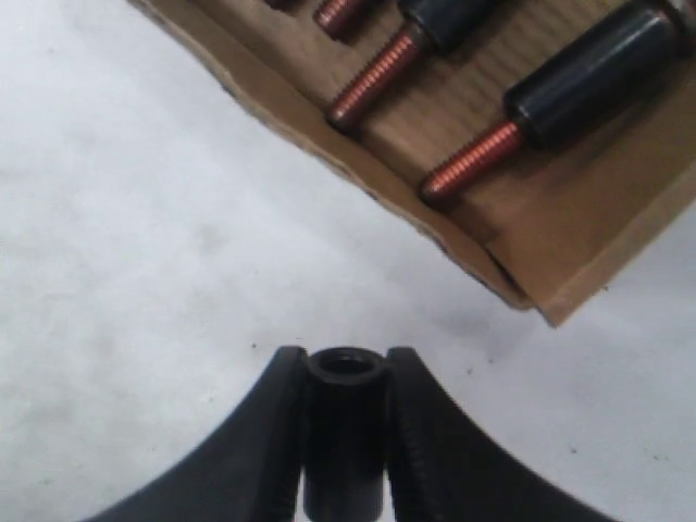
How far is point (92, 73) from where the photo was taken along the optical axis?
0.152 meters

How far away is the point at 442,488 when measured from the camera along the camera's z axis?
6.7cm

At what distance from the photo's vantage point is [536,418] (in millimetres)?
164

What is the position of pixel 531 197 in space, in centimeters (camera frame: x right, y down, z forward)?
(5.0, -1.1, 14.6)

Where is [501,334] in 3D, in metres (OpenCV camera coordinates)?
(0.046, 0.029, 0.159)

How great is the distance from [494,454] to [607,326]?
3.79 inches

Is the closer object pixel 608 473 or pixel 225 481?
pixel 225 481

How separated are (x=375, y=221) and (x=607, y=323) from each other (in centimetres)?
7.3

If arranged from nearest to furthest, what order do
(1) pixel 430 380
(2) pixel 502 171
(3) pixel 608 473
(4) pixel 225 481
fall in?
1. (4) pixel 225 481
2. (1) pixel 430 380
3. (2) pixel 502 171
4. (3) pixel 608 473

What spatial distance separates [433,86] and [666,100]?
5.5cm

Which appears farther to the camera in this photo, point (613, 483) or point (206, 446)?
point (613, 483)

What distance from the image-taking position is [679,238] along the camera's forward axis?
148 mm

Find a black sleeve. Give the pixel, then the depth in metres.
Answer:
(345, 435), 0.101 metres

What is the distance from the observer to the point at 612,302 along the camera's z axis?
154 mm

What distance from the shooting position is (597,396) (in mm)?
161

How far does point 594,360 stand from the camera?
15.9 cm

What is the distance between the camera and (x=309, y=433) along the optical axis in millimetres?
104

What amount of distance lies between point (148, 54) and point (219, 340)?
0.087 m
